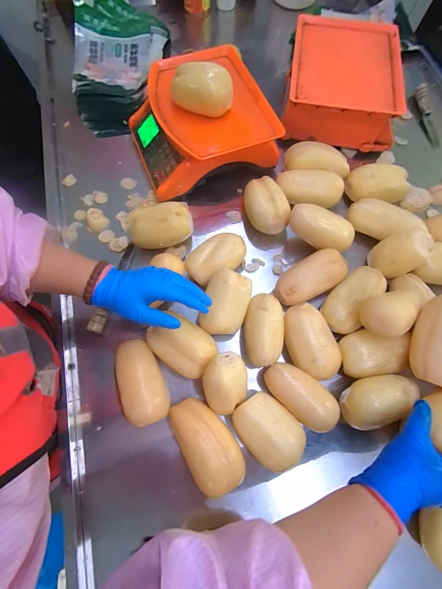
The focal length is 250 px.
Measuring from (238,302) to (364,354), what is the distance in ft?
0.736

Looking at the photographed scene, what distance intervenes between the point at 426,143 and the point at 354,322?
0.579 meters

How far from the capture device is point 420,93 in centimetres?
69.0

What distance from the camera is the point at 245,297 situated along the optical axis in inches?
17.45

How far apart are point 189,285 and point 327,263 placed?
10.19 inches

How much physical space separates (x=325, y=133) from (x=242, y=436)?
2.207 ft

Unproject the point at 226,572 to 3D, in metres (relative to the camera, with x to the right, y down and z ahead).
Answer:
(0.005, 0.240, 0.217)

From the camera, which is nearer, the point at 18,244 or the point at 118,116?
the point at 18,244

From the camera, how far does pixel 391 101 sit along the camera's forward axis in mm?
551

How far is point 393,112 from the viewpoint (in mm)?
510

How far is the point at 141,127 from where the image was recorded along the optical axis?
583 millimetres

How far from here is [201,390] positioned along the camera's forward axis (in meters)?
0.492

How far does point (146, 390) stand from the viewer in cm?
39.5

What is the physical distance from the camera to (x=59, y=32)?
765 mm

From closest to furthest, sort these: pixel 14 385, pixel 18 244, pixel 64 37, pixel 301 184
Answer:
pixel 14 385
pixel 18 244
pixel 301 184
pixel 64 37

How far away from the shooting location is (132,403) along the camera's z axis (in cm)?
38.2

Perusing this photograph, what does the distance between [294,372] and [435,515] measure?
0.874 ft

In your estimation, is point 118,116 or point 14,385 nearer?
point 14,385

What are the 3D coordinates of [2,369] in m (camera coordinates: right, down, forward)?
(-0.176, 0.060, 0.203)

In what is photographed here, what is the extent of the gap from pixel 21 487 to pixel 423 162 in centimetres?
95.8

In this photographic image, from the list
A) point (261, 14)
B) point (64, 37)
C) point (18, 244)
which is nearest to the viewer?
point (18, 244)

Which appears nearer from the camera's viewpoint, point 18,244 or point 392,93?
point 18,244

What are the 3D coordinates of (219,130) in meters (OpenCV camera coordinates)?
(-0.003, -0.335, 0.515)
